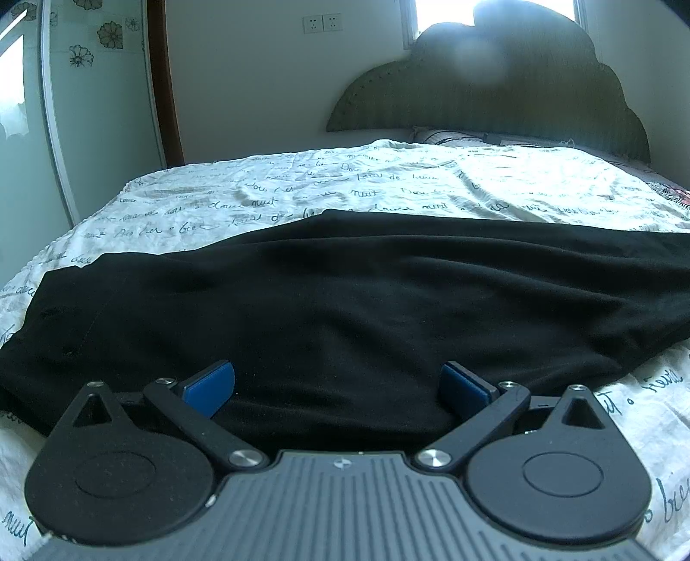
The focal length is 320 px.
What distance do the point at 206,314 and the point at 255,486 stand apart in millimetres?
150

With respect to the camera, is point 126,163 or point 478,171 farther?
point 126,163

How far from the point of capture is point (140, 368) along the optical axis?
14.8 centimetres

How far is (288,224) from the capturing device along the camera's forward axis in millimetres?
261

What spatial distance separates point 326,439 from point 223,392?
0.153 ft

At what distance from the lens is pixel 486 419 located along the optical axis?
0.247 ft

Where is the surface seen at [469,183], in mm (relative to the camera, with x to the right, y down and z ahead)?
(181, -151, 408)

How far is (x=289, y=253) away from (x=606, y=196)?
21.80 inches

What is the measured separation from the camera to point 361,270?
0.212 meters

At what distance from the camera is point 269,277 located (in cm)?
21.1

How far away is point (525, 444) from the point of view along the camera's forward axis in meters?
0.060

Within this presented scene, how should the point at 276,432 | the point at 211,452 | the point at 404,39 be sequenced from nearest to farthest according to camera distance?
the point at 211,452 < the point at 276,432 < the point at 404,39

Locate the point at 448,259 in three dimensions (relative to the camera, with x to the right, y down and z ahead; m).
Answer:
(0.076, -0.022, 0.217)

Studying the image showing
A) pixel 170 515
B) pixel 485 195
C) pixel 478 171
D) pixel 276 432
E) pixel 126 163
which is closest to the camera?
pixel 170 515

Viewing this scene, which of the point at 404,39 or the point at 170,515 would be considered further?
the point at 404,39

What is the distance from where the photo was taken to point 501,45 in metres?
1.066

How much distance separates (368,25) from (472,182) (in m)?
1.264

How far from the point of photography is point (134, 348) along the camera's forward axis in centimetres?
15.9

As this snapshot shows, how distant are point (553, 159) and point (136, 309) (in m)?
0.866

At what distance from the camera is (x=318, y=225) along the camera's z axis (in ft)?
0.849

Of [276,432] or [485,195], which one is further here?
[485,195]

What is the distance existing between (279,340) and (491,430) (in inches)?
4.78

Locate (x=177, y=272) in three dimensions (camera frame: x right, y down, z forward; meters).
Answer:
(-0.123, -0.014, 0.220)
